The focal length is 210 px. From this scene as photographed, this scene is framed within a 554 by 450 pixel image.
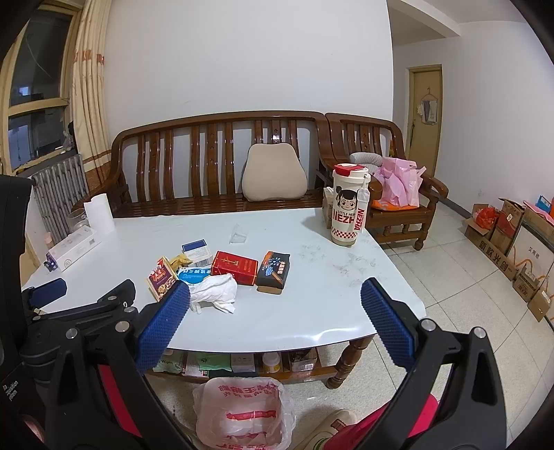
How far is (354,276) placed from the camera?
0.41m

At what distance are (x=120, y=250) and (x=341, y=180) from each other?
1.998ft

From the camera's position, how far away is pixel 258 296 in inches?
14.70

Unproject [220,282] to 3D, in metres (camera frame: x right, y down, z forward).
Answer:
(-0.095, 0.100, 0.333)

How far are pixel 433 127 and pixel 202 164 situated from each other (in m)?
2.98

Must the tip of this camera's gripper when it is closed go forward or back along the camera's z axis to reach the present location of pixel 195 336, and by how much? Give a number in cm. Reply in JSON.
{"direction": "forward", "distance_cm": 16.2}

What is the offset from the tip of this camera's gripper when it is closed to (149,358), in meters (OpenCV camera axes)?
(-0.054, 0.020, -0.067)

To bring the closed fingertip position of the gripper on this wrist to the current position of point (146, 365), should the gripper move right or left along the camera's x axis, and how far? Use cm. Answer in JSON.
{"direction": "left", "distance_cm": 5.4}

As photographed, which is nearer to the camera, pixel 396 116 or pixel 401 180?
pixel 401 180

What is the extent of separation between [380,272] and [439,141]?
9.480 ft

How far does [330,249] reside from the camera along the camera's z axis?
0.50 meters

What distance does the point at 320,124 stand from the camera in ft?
4.49

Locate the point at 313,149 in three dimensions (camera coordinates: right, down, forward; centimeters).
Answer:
(27.1, -54.5, 150.8)

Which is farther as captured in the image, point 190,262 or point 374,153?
point 374,153

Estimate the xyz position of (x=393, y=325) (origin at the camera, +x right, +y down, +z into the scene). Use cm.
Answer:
(5.1, 4.5, 7.5)

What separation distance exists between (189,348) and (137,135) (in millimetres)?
1605

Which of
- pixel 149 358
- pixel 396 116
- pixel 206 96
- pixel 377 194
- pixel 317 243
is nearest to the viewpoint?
pixel 149 358

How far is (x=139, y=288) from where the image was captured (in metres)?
0.37

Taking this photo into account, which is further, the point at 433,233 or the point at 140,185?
the point at 433,233

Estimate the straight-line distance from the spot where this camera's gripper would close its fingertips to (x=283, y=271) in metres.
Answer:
0.28

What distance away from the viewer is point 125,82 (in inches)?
42.10

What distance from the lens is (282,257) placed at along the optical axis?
43.7cm

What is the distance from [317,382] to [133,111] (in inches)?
79.54

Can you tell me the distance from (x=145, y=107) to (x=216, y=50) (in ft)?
2.24

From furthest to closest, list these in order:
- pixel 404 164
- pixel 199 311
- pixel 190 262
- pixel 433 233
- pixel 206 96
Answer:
pixel 433 233 > pixel 206 96 > pixel 404 164 > pixel 190 262 > pixel 199 311

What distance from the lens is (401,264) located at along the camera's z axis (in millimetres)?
1199

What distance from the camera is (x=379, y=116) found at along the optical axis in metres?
1.49
